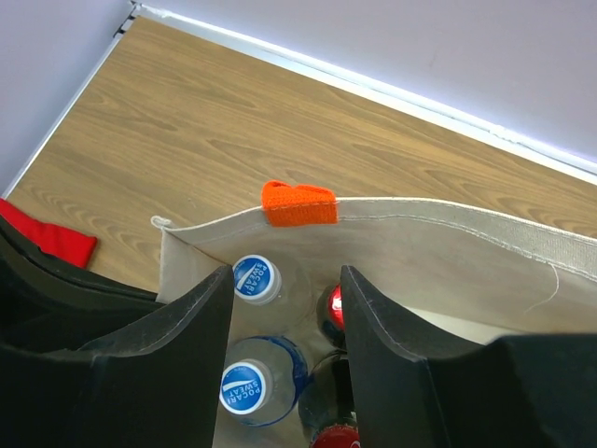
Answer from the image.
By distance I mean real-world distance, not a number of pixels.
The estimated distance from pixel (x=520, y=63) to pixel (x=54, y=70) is 629 millimeters.
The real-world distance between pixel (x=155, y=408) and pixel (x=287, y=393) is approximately 197 millimeters.
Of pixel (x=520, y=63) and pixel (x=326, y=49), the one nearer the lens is pixel (x=520, y=63).
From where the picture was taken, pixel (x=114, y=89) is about 550 millimeters away.
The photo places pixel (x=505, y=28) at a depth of 351 millimeters.
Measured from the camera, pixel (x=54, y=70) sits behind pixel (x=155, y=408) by 478 millimeters.
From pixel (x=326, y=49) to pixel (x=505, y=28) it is 225 millimeters.
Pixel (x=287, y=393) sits 249 millimeters from the camera.
